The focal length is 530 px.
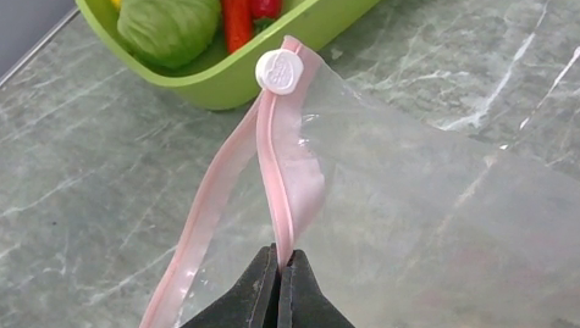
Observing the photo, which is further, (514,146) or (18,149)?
(18,149)

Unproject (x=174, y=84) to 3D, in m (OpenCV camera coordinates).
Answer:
(-0.093, -0.064, 0.434)

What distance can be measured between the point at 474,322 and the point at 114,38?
0.396 metres

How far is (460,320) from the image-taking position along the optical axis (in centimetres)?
35.8

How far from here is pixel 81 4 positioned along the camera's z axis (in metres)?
0.525

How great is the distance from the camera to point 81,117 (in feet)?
1.857

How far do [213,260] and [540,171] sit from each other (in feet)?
0.877

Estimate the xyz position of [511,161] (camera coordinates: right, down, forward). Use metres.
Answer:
(0.170, -0.002, 0.403)

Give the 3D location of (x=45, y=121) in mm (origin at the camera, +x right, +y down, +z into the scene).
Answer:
(-263, -45, 580)

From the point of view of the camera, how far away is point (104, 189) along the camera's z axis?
0.509 meters

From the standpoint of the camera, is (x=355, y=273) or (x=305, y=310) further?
(x=355, y=273)

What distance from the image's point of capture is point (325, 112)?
0.472m

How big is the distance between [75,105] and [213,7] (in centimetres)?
19.3

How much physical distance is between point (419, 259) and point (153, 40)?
0.305 m

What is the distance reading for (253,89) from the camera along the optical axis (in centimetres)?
48.4

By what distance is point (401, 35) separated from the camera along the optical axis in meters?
0.493

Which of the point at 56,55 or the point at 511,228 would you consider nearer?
the point at 511,228

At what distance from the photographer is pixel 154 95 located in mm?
549

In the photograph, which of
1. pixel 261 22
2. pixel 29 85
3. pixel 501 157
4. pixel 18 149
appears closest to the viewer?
pixel 501 157

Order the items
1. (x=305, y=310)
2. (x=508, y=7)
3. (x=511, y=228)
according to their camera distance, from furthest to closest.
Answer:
1. (x=508, y=7)
2. (x=511, y=228)
3. (x=305, y=310)

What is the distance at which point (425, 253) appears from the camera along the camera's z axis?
1.271 feet

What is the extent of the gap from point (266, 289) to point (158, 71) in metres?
0.446

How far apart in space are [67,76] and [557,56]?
1.640ft
